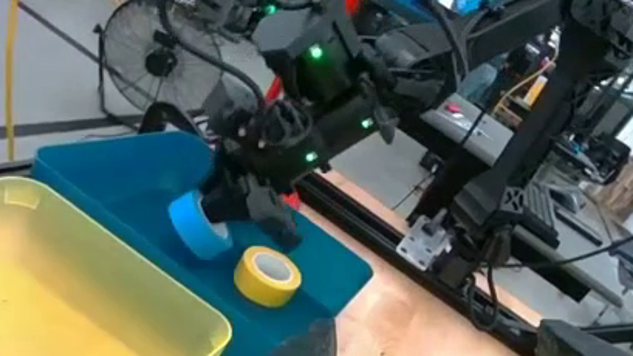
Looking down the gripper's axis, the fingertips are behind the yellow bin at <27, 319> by 19.9 centimeters.
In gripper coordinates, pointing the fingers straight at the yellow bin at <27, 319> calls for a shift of 25.2 centimeters to the left and 10.4 centimeters down.
